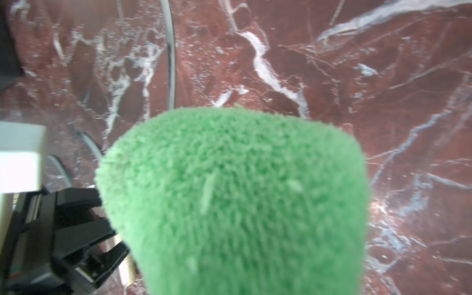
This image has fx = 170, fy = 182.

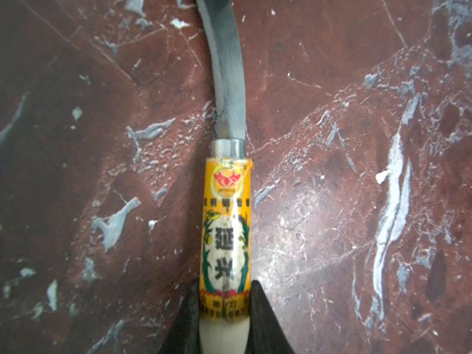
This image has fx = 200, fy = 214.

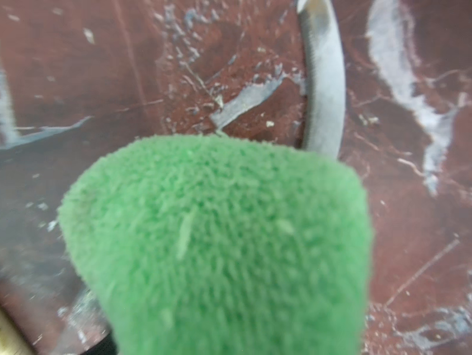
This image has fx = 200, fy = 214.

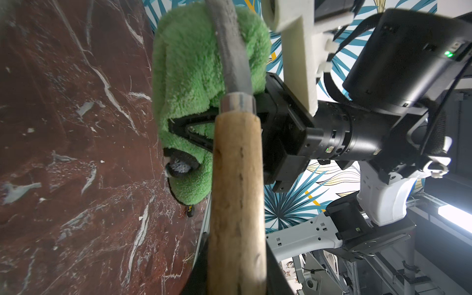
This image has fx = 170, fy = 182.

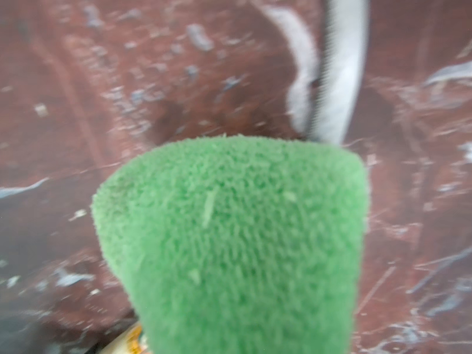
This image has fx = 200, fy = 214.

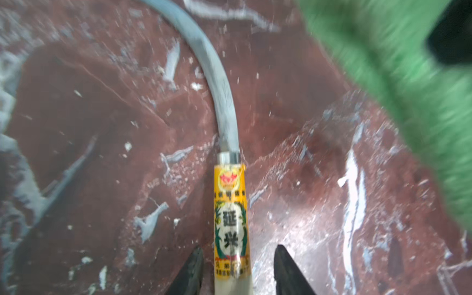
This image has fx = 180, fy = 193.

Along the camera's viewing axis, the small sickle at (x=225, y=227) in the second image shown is 3 inches out.
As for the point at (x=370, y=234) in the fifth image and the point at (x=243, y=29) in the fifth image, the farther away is the point at (x=370, y=234) in the fifth image.
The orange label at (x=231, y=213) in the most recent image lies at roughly 4 inches from the camera.
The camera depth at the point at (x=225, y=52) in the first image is 7 inches.
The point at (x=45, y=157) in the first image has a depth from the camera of 4 inches.
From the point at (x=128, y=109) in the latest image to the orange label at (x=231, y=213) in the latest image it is 4 inches.
